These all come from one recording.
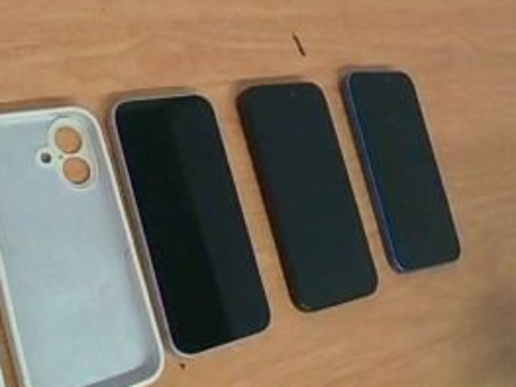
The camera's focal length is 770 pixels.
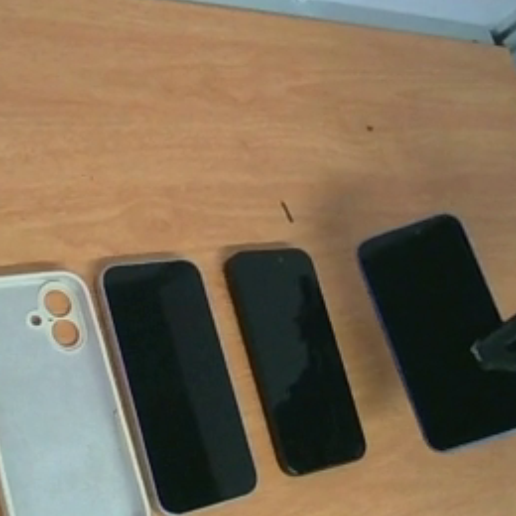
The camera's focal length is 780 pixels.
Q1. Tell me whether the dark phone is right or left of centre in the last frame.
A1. left

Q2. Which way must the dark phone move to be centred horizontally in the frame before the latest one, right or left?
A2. left

